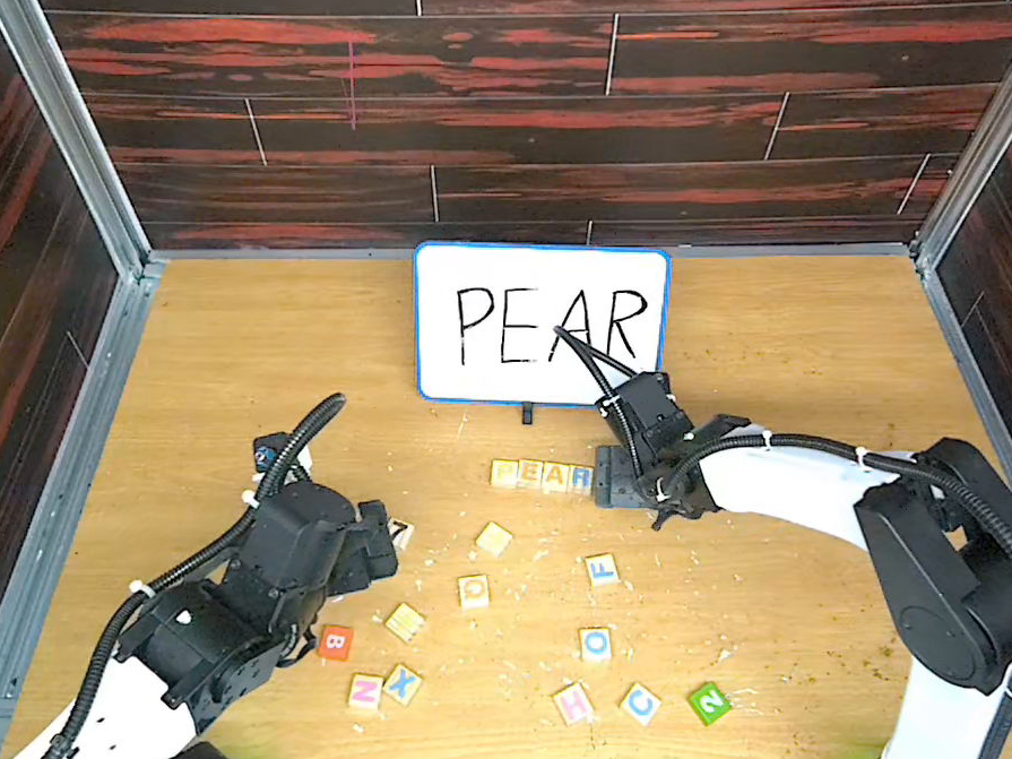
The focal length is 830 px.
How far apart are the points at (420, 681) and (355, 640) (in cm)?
8.4
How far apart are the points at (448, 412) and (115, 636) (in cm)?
56.1
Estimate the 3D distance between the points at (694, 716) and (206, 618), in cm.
51.1
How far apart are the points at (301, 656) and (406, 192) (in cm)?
68.0
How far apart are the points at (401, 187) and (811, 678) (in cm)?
77.0
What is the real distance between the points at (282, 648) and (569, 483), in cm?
47.2
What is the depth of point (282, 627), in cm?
59.6
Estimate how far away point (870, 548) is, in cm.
51.9
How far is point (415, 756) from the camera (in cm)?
80.5
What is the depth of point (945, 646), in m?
0.502
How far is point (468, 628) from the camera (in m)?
0.880
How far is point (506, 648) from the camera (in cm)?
86.6
